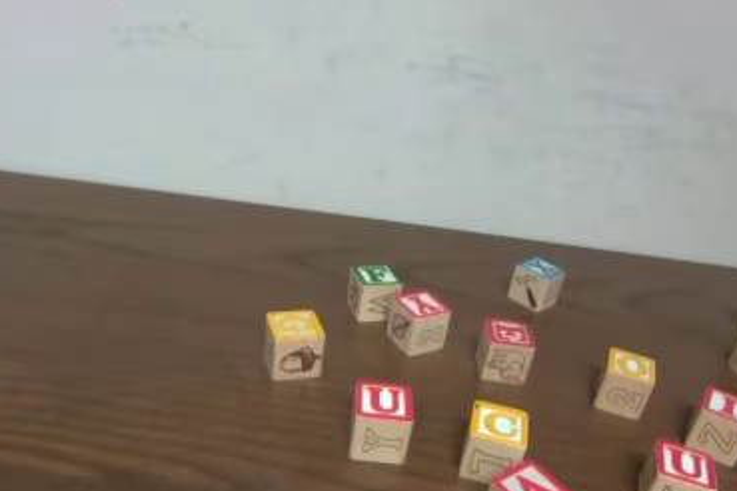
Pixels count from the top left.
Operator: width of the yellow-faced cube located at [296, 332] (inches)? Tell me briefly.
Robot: It's about 1.3 inches across.
